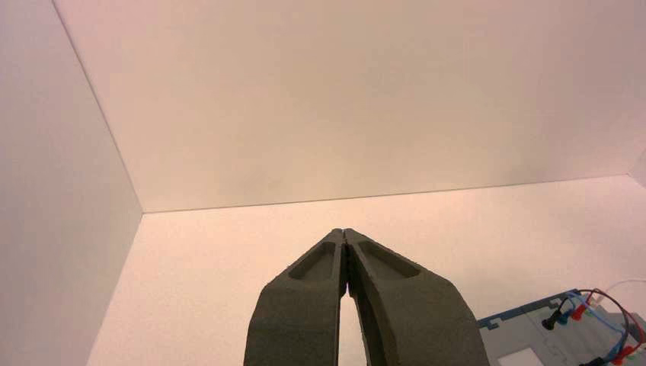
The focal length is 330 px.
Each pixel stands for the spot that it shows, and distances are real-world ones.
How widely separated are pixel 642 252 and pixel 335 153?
0.603 meters

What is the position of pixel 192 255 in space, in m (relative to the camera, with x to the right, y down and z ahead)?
(-0.231, 0.125, 0.585)

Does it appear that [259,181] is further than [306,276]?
Yes

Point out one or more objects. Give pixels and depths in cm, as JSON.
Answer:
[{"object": "box", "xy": [534, 335], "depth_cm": 40.6}]

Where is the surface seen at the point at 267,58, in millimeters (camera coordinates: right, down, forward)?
(-82, -190, 490)

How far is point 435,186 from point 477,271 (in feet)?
0.684

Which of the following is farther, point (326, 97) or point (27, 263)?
point (326, 97)

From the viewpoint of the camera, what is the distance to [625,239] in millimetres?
635

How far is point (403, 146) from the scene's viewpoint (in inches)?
24.95

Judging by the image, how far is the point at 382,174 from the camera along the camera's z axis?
674 millimetres

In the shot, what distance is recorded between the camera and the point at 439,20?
0.492 meters

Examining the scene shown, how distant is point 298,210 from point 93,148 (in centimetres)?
36.2

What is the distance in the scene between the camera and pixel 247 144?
58.2cm

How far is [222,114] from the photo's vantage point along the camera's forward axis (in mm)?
537

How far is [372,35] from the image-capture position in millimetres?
492

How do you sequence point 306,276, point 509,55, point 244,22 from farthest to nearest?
1. point 509,55
2. point 244,22
3. point 306,276

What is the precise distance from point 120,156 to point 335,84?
0.385m

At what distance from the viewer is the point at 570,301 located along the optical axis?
44.1 cm
